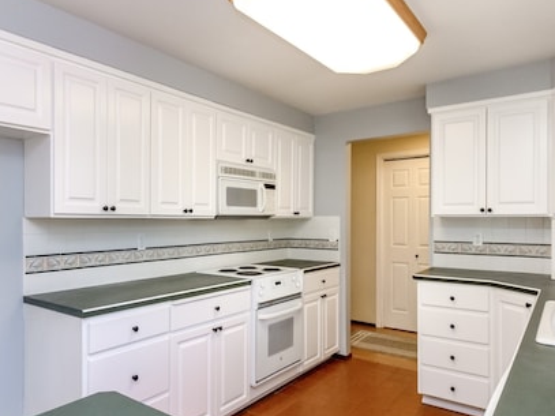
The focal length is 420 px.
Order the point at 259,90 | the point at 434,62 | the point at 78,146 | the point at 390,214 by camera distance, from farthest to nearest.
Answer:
the point at 390,214, the point at 259,90, the point at 434,62, the point at 78,146

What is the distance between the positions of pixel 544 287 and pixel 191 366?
220 centimetres

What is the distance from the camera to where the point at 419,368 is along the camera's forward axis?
10.3 feet

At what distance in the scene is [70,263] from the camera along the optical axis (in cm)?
246

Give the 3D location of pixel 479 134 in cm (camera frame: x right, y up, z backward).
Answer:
(150, 54, -332)

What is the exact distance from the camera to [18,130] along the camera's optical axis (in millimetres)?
2070

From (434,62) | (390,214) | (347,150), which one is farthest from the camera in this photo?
(390,214)

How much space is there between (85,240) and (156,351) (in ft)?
2.79

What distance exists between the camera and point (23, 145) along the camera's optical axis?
232 centimetres

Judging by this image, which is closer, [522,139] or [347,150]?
[522,139]

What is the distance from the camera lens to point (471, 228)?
3.55m

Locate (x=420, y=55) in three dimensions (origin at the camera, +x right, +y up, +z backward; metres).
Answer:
(0.94, 1.00, -2.94)

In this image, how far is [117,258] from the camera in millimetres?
2740

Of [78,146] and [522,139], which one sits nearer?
[78,146]

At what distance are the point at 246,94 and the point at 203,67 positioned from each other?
0.53 metres

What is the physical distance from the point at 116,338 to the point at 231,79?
2.15 metres

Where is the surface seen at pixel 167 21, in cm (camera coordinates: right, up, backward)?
(-62, 103, -240)

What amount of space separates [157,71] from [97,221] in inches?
41.1

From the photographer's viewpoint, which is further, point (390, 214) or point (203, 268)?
point (390, 214)

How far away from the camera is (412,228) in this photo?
16.9 feet

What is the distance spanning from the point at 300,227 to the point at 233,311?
182cm

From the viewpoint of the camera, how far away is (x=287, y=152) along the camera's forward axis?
3998mm

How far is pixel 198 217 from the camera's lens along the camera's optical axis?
9.91 ft
